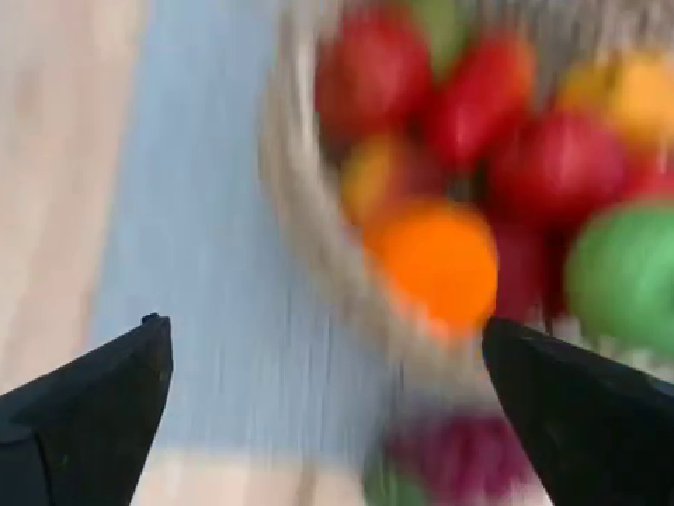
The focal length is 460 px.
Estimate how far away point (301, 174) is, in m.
0.233
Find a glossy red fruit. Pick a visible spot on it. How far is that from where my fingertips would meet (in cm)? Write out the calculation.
Where the fingertips would meet: at (338, 333), depth: about 10.9 cm
Glossy red fruit: at (556, 174), depth: about 26.8 cm
Forward = object depth - fingertip depth = 26.8 - 10.9 = 15.9 cm
Right of the fingertips: about 14.5 cm
Down from the fingertips: about -6.6 cm
Total distance = sqrt(forward^2 + right^2 + down^2) = sqrt(15.9^2 + 14.5^2 + (-6.6)^2) = 22.5 cm
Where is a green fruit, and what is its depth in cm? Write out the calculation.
Pixel: (656, 260)
Edge pixels: (655, 204), (655, 352)
Apparent span = 352 - 204 = 148 px
True span: about 7.7 cm
Distance from the camera = focal length * true span / apparent span = 460 * 7.7 / 148 = 23.9 cm
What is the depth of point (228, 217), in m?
0.344
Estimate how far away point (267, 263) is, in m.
0.341
